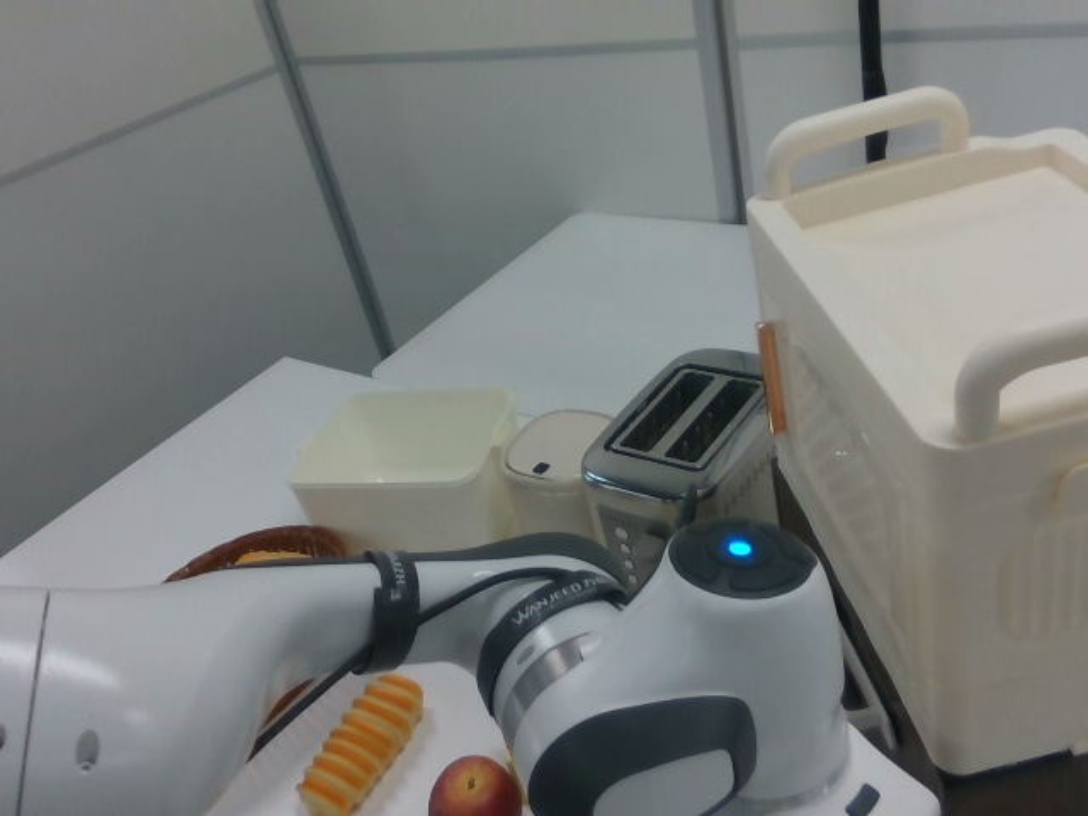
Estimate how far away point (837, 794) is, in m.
0.536
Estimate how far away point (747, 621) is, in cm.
47.3
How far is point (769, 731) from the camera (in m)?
0.503
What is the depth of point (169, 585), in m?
0.457
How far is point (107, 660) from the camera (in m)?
0.394
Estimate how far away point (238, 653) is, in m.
0.433
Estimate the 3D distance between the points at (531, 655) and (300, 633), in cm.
11.4
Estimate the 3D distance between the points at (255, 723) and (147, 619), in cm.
6.7
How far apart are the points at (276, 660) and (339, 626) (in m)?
0.061
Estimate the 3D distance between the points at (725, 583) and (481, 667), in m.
0.151
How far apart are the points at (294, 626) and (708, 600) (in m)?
0.195
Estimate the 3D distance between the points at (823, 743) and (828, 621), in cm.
7.6
